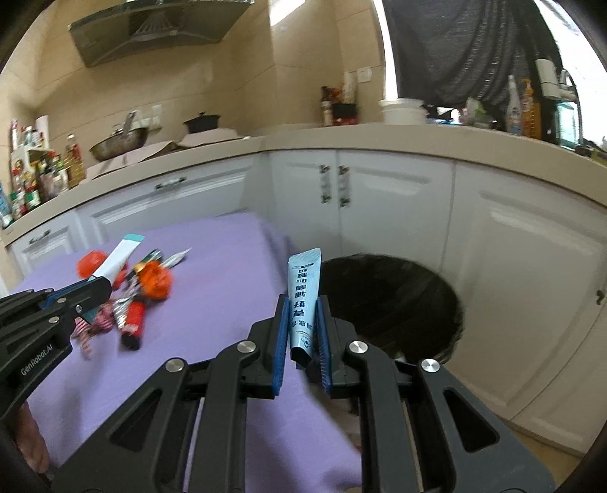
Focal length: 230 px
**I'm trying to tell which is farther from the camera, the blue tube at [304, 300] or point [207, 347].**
point [207, 347]

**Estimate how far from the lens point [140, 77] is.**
81.7 cm

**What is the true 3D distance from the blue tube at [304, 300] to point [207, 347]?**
11.4 cm

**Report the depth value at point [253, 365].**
7.2 cm

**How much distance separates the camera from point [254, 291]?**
24.6 cm

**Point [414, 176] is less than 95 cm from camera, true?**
yes

